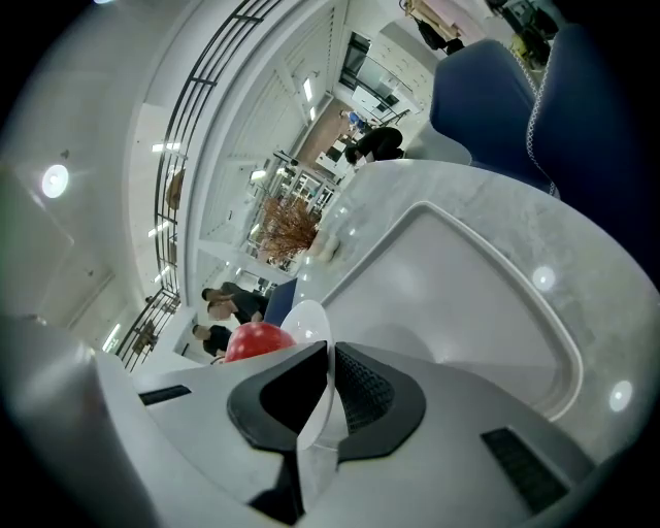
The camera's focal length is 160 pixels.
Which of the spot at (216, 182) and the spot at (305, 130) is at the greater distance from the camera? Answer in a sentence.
It's the spot at (305, 130).
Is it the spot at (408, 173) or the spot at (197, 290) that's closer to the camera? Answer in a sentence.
It looks like the spot at (408, 173) is nearer.
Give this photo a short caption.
Robot gripper above a marble-look table
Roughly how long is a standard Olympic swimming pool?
50 metres
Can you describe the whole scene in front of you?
A gripper with black fingertips is over a pale, marble-look table that holds a light-coloured tray, with a rounded red object nearby. Dark blue chairs stand beside the table. Behind it is a bright, white indoor space with a railing above, dried branches and a few people in dark clothes.
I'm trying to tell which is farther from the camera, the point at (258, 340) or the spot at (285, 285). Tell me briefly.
Probably the spot at (285, 285).
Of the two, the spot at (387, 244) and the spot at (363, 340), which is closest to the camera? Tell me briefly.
Going with the spot at (363, 340).
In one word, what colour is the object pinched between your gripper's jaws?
White
